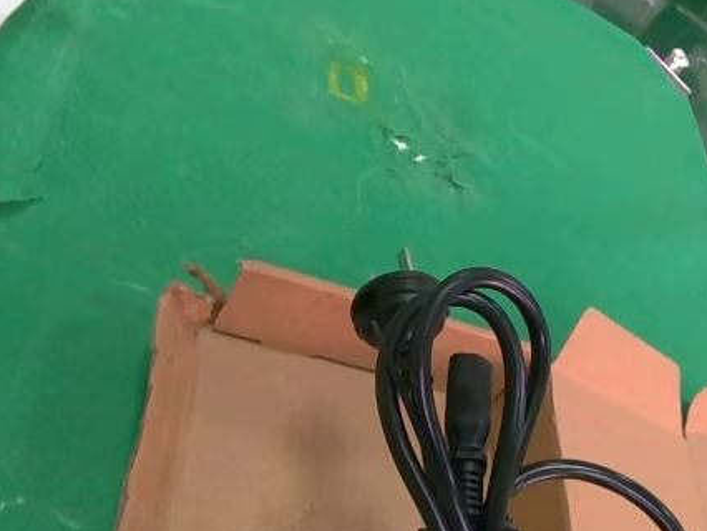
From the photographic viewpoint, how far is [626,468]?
37.5 cm

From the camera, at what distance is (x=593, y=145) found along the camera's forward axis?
0.61 metres

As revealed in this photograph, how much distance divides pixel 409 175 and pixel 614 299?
0.642 ft

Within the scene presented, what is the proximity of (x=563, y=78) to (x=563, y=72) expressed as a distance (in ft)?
0.03

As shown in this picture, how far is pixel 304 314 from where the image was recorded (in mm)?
329

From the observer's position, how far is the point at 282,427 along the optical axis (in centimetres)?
32.8

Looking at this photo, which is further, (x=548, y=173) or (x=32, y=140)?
(x=548, y=173)

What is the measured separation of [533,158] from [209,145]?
284 mm

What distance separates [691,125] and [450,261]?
1.536 ft

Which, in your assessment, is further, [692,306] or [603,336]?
[692,306]

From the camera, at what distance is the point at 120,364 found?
314 mm

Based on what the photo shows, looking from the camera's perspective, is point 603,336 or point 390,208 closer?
point 603,336

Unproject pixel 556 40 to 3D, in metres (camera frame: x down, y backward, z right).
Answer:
(-0.238, -0.689, 0.216)

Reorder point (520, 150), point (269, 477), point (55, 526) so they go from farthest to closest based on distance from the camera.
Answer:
1. point (520, 150)
2. point (269, 477)
3. point (55, 526)

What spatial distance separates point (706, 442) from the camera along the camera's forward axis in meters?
0.46

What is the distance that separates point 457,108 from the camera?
54.5 centimetres

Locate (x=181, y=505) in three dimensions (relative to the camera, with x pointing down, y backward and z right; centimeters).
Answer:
(10.6, -28.8, -7.5)

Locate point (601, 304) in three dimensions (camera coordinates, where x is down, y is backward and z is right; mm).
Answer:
(30, -495, 195)

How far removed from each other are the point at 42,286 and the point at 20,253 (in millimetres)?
18

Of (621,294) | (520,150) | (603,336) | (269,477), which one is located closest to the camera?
(269,477)

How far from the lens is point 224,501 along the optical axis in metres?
0.30

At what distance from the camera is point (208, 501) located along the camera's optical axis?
0.29m

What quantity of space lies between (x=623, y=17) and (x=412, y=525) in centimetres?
335.1
